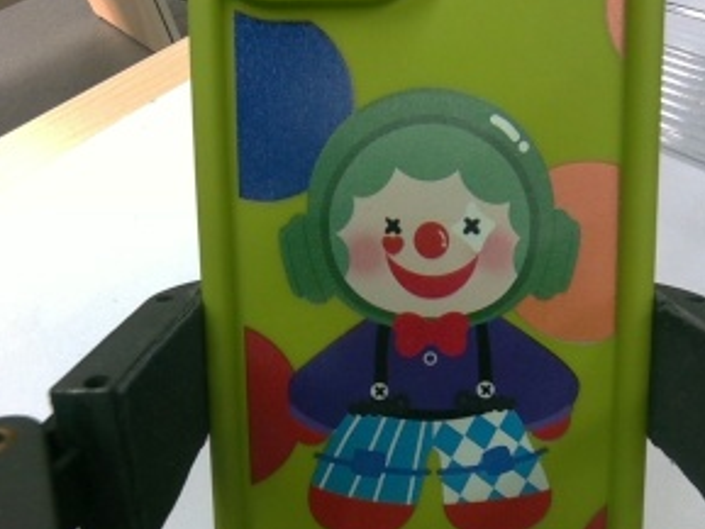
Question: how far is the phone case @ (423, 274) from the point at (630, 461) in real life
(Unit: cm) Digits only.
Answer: 4.5

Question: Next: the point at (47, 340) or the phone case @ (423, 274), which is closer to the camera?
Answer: phone case @ (423, 274)

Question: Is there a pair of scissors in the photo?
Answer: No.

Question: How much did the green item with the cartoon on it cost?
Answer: Can't tell from the photo.

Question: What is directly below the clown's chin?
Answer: A red bow tie.

